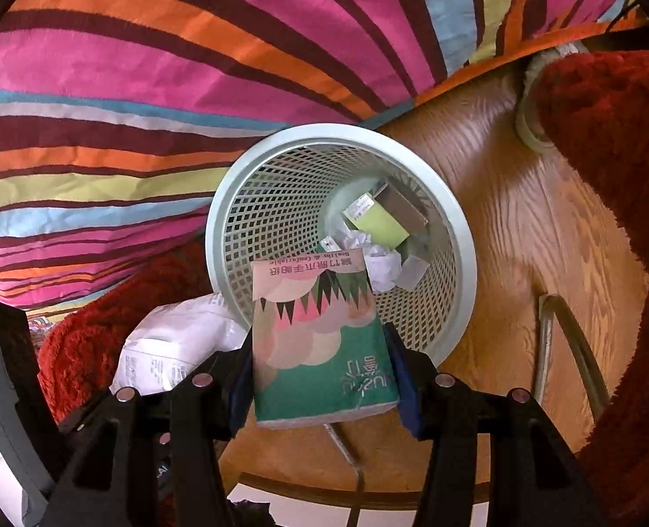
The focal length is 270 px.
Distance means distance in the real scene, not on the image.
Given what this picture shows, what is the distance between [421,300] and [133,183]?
0.303 meters

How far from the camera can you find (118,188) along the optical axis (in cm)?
14.2

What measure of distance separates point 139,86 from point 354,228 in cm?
32.2

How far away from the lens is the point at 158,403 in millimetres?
64

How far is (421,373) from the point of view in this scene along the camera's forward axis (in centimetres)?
7.9

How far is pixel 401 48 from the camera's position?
12.7 centimetres

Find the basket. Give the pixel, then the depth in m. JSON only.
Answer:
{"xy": [342, 138], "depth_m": 0.175}

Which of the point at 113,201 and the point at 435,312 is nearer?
the point at 113,201

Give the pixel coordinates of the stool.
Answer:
[618, 146]

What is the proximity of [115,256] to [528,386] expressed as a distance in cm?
70.9

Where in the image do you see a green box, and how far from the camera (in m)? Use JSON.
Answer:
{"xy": [379, 225], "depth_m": 0.355}

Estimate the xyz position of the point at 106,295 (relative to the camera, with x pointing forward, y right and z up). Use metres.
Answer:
(0.260, -0.278, -0.042)

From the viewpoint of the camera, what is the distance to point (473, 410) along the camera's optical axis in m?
0.058

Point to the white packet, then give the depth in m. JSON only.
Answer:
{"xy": [174, 344], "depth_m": 0.124}

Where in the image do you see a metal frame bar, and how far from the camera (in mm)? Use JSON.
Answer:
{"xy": [544, 340], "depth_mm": 336}

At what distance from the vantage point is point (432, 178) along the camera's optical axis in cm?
16.2

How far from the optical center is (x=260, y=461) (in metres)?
0.844

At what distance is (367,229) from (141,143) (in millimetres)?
294

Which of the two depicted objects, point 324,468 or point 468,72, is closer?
point 468,72

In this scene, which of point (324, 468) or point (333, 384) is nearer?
point (333, 384)

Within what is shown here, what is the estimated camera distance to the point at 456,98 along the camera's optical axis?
307 mm

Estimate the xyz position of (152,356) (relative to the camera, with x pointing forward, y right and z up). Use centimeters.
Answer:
(12.3, -9.7, -5.3)
